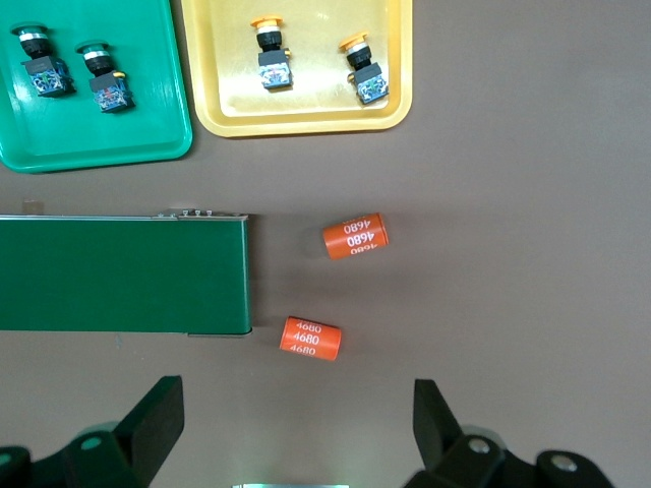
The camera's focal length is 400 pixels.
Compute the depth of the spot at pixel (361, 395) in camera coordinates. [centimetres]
It's 61.2cm away.
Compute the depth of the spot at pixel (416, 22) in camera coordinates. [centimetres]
It's 47.7cm away.
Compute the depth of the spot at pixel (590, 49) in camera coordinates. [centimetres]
It's 48.3cm away.
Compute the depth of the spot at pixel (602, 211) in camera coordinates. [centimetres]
It's 53.5cm away.
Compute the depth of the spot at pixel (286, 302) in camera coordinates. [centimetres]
It's 57.3cm away.
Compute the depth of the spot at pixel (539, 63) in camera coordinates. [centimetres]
It's 48.8cm away.
